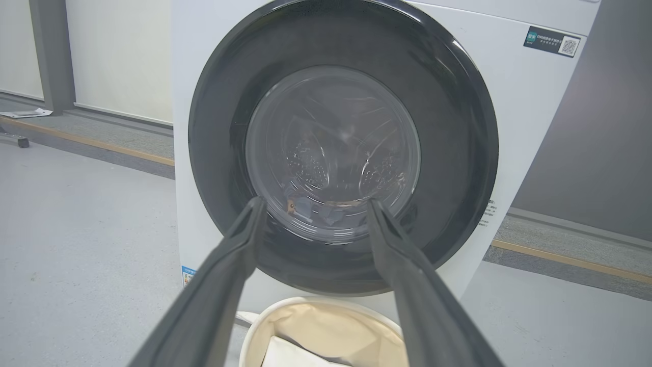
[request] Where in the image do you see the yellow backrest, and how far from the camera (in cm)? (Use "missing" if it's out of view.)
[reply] missing
[request] Does this frame include the door? True or false?
[reply] true
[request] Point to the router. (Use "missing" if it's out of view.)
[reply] missing
